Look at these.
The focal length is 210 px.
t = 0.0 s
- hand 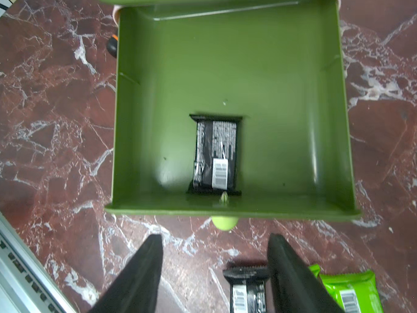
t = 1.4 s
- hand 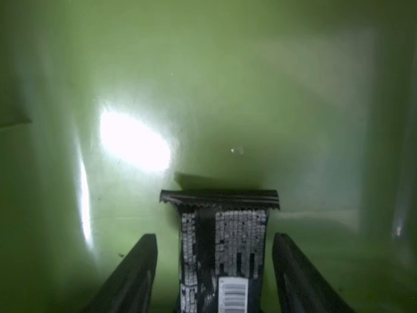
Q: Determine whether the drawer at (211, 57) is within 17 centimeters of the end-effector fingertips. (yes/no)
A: yes
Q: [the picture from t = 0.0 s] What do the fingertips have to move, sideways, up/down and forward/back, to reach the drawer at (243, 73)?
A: My fingers reach the drawer at (243, 73) once I move 2.9 centimeters to the right, 3.7 centimeters up and 15.9 centimeters forward.
